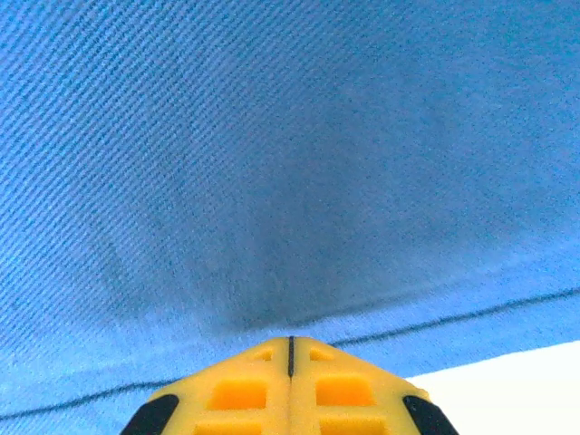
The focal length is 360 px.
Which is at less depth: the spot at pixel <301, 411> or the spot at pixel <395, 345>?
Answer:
the spot at pixel <301, 411>
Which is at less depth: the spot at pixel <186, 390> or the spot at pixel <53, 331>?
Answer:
the spot at pixel <186, 390>
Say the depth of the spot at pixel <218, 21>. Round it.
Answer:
0.07m
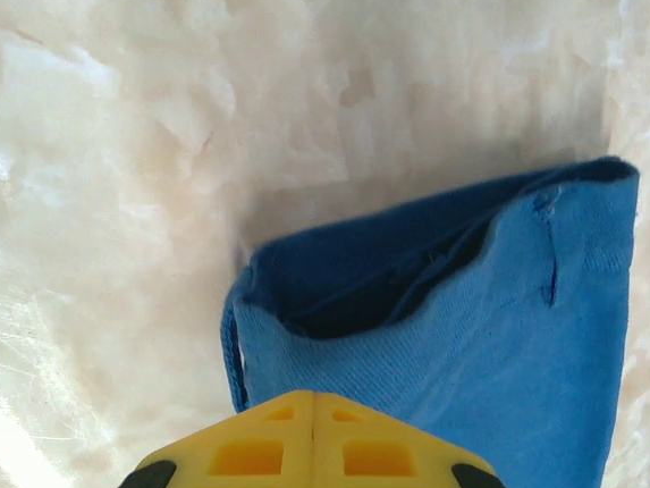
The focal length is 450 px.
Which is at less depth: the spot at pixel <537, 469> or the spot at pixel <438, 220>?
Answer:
the spot at pixel <438, 220>
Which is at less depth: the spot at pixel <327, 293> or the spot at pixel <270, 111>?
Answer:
the spot at pixel <270, 111>
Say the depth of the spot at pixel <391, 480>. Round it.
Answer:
0.06m
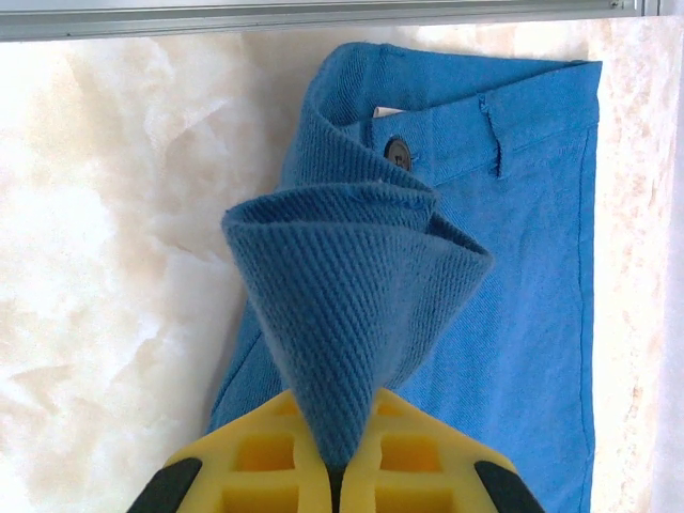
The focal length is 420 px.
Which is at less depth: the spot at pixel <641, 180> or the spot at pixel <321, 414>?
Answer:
the spot at pixel <321, 414>
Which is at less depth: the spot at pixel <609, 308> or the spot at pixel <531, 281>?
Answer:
the spot at pixel <531, 281>
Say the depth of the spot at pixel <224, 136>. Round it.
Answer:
0.16m
